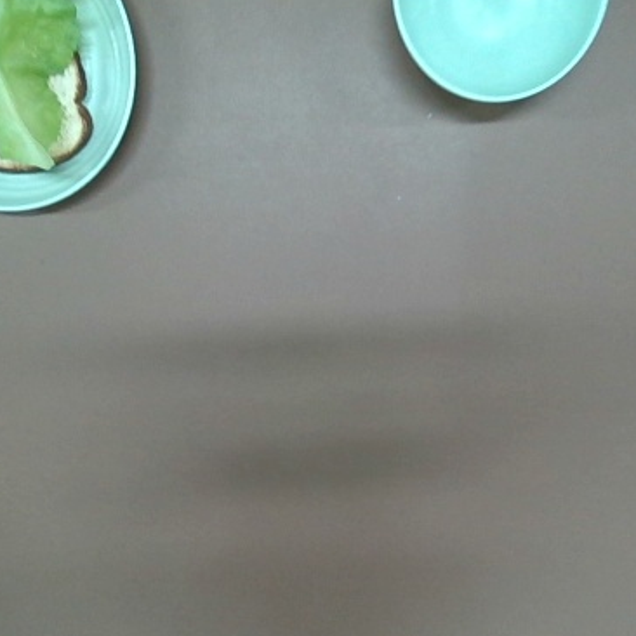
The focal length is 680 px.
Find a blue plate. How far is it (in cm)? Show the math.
Position in the image: (489, 40)
Edge pixels: (404, 41), (591, 41)
Size in pixels = 591 - 404 = 187 px
True size ~ 11.6 cm
Depth = focal length * true size / size in pixels = 680 * 11.6 / 187 = 42.2 cm
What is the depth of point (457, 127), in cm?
48.5
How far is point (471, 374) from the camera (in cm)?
53.6
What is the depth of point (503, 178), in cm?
49.5
